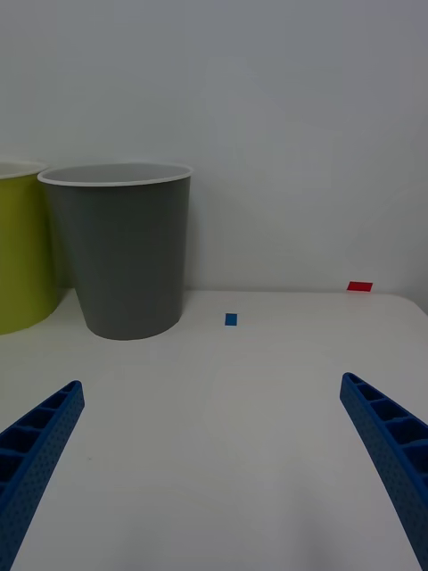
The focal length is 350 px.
spatial distance the gray bin located at (122, 251) to pixel (146, 71) = 283 millimeters.
the gray bin located at (122, 251) depth estimate = 451 millimeters.
3D distance between pixel (352, 153) and pixel (374, 420) = 501 millimeters.
camera-nearest of pixel (146, 71) and pixel (374, 420) = Pixel (374, 420).
